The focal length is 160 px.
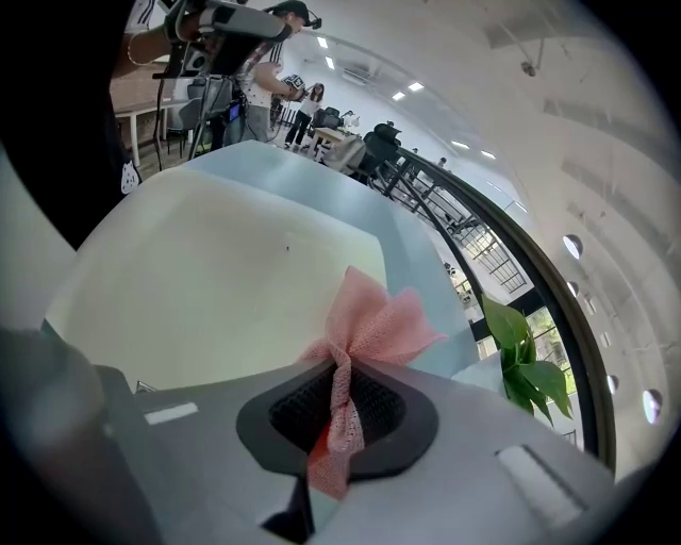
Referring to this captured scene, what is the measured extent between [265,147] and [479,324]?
0.97m

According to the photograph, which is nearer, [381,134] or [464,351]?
[464,351]

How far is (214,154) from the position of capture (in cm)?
31.4

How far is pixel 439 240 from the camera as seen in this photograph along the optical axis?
11.449 feet

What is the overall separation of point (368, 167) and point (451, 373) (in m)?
1.81

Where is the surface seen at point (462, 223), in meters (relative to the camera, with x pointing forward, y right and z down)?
(3.285, 2.945, -1.320)

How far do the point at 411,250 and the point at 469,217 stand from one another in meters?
4.06

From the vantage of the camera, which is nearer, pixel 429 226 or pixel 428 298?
pixel 428 298

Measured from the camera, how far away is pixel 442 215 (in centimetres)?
343.6

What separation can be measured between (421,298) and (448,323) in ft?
0.29

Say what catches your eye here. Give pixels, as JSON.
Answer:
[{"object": "cloth", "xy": [367, 325]}]

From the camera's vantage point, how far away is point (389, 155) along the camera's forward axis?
4.539 feet

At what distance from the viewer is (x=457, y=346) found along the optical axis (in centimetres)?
27.2

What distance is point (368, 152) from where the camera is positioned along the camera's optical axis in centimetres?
144.4

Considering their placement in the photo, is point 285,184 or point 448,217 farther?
point 448,217

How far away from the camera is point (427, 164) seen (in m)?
0.85

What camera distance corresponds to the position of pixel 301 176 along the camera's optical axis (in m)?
0.43

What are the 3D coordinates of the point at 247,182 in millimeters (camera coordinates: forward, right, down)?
(299, -214, -212)
